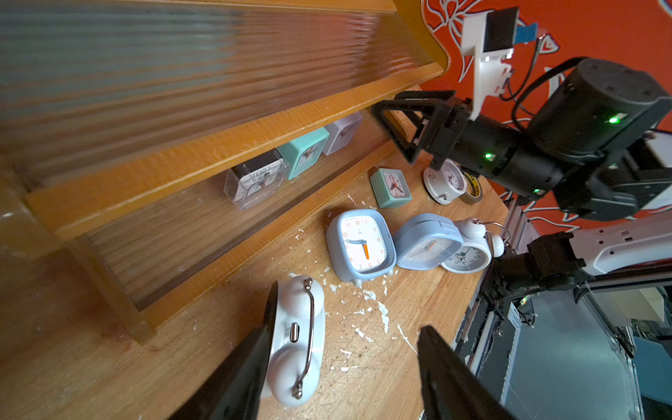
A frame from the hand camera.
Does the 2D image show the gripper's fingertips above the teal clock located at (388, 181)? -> No.
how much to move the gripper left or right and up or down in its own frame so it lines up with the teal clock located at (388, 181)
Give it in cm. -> The gripper should go 8.6 cm right and 6.7 cm down.
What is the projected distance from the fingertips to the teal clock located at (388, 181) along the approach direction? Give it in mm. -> 323 mm from the fingertips.
